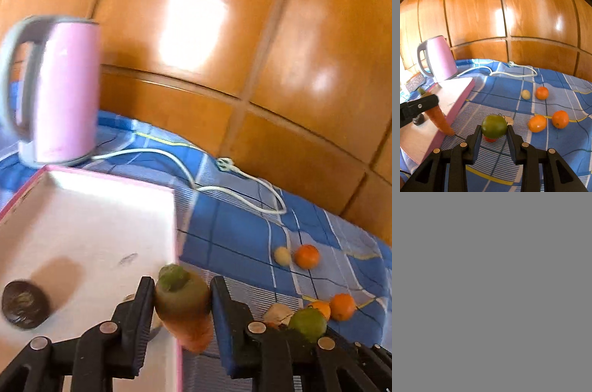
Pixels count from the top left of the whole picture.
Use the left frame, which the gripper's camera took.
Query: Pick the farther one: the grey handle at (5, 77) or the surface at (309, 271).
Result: surface at (309, 271)
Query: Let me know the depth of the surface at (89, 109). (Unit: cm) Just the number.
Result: 33
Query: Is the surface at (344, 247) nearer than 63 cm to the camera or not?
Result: Yes.
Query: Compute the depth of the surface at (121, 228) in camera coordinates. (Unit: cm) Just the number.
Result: 26
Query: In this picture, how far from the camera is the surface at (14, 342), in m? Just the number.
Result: 0.11
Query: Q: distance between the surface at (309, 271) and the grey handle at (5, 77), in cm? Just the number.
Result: 51
